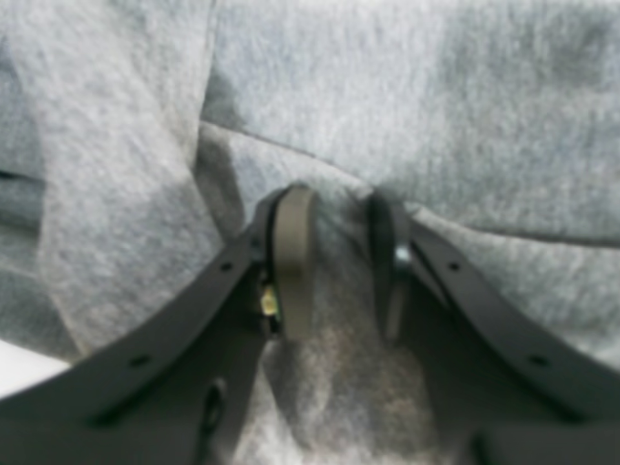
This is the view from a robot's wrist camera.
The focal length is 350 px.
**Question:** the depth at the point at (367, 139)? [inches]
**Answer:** 4.8

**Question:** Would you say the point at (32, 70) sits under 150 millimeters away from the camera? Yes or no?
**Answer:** yes

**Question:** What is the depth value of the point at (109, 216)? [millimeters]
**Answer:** 98

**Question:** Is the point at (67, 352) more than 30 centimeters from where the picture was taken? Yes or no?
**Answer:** no

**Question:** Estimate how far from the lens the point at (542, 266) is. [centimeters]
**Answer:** 8.6

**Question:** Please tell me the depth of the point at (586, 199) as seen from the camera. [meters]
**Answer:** 0.087

